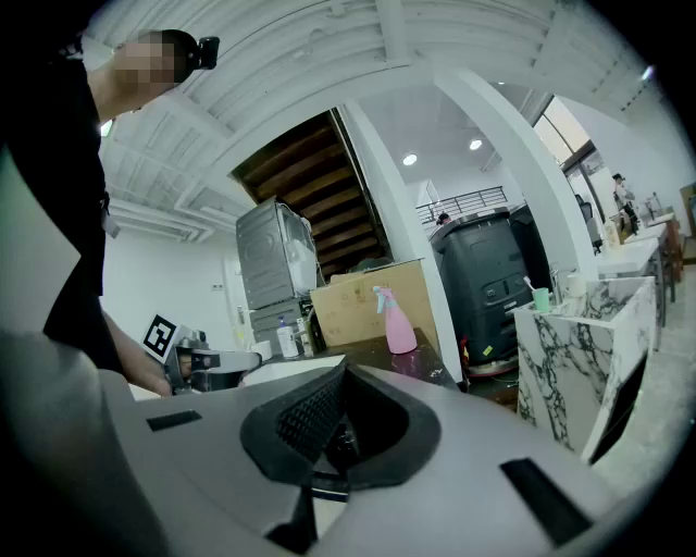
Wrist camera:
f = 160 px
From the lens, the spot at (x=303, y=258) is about 1.23 meters away.
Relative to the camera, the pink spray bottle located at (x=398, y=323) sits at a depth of 0.45 meters.
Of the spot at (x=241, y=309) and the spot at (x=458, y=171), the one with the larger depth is the spot at (x=458, y=171).
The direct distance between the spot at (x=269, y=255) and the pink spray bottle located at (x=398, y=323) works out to 1.09 meters.
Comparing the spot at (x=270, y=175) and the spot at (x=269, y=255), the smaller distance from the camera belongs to the spot at (x=269, y=255).
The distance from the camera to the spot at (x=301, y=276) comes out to 1.15 meters.
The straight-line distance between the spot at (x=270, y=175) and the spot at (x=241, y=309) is 2.07 meters.
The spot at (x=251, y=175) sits 1.52 meters from the camera.
